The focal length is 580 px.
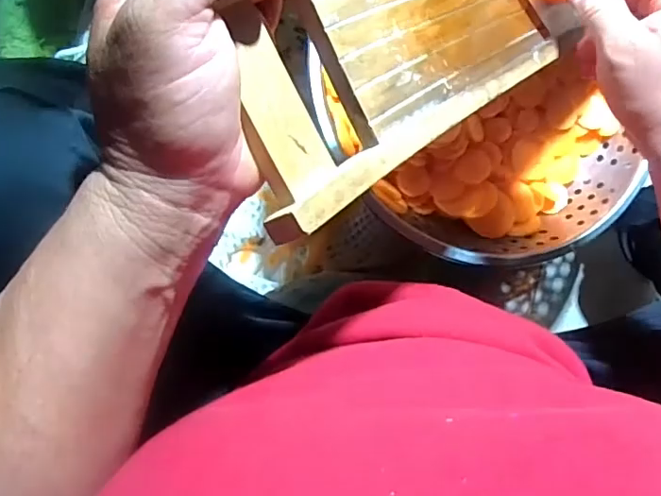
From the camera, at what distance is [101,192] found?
0.625ft

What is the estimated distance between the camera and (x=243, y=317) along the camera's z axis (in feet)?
1.07

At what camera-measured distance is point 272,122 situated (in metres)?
0.21

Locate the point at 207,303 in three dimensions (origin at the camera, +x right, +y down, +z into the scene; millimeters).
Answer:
(-69, 29, 317)

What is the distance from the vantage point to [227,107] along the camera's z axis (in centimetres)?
18.1

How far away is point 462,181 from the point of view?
0.49 m

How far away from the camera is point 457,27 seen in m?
0.26

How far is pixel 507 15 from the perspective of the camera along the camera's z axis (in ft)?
0.97

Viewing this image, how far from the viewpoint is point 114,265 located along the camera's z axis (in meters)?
0.19

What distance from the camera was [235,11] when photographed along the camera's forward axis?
0.21 m

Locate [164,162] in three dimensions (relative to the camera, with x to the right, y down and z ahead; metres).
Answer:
(-0.055, -0.027, 0.182)
